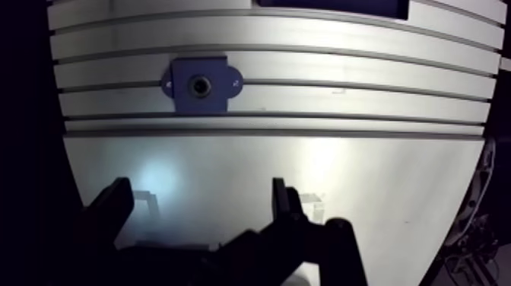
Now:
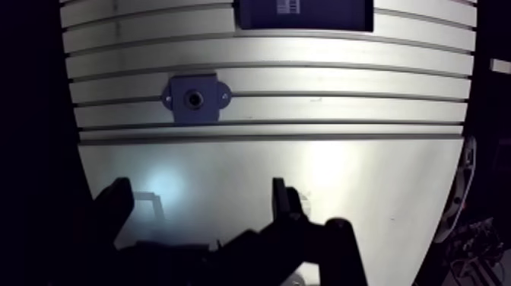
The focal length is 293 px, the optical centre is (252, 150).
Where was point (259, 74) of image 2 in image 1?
[276, 59]
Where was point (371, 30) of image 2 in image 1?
[405, 18]
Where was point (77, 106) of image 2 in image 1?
[63, 92]
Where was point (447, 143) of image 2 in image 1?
[467, 144]
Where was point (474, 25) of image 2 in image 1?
[504, 22]
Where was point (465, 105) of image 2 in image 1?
[488, 105]
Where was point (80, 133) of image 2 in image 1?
[66, 123]
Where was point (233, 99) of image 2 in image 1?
[244, 87]
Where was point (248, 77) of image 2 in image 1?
[263, 63]
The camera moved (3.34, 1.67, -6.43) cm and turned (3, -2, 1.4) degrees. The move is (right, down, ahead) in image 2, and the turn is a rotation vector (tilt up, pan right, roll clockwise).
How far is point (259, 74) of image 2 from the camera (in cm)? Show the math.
Same point in image 1: (276, 59)
Lens distortion: small
With the camera's turn undone = (276, 59) rotated by (-3, 2, -1.4) degrees = (284, 75)
Disparity in x = 284 - 259 = 25 px
Pixels from centre = 284 - 252 = 32 px
Depth = (focal length · move right - pixels from centre · move ahead) / disparity = (293 · 3.34 - 32 · (-6.43)) / 25 = (978.62 - (-205.76)) / 25 = 1184.38 / 25 = 47.4 cm
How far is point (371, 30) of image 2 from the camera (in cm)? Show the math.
Same point in image 1: (405, 18)
Lens distortion: too large to triangulate
Estimated depth ≈ 40.7 cm
